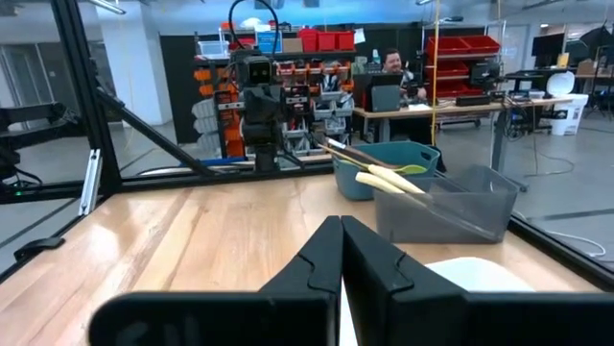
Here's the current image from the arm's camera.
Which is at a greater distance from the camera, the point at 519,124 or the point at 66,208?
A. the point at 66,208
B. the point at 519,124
B. the point at 519,124

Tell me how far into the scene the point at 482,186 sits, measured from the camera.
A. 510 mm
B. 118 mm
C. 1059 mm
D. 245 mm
A. 510 mm

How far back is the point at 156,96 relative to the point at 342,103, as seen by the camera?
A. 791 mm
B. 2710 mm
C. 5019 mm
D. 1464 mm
B. 2710 mm

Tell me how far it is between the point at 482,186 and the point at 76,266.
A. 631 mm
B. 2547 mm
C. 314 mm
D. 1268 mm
A. 631 mm

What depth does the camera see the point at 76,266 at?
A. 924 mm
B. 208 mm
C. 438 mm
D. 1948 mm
C. 438 mm

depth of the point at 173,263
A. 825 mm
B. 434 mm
B. 434 mm

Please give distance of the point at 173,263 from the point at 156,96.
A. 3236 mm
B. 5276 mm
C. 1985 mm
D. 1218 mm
B. 5276 mm

